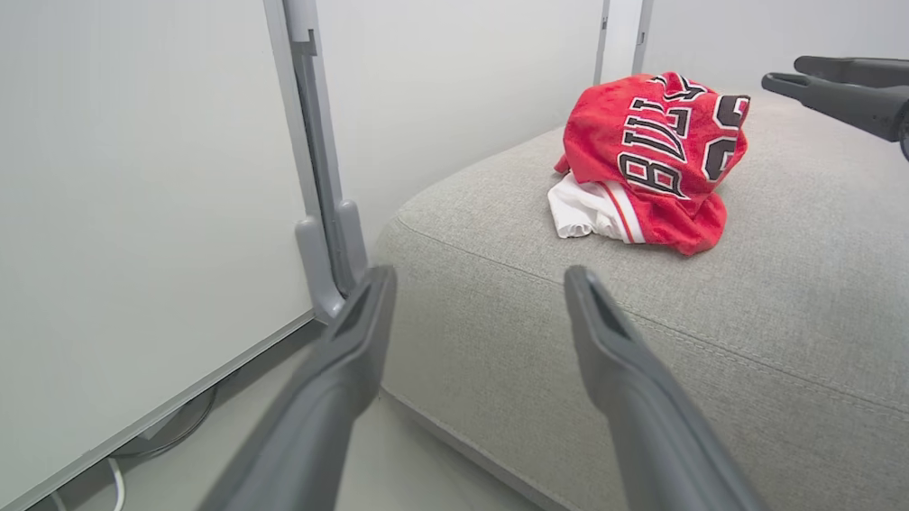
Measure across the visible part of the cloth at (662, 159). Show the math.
Physical size ≈ 14.3 cm
Edges: (564, 132), (723, 177)
Size in the image = sqrt((723 - 564)^2 + (177 - 132)^2) = 165 px
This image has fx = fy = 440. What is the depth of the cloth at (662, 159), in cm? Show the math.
Depth = focal length * physical size / size in the image = 440 * 14.3 / 165 = 38.1 cm
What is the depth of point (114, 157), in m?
0.451
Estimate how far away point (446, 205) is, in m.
0.471
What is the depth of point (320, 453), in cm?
6.6
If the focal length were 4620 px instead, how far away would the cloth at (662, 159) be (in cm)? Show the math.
Depth = focal length * physical size / size in the image = 4620 * 14.3 / 165 = 400.4 cm
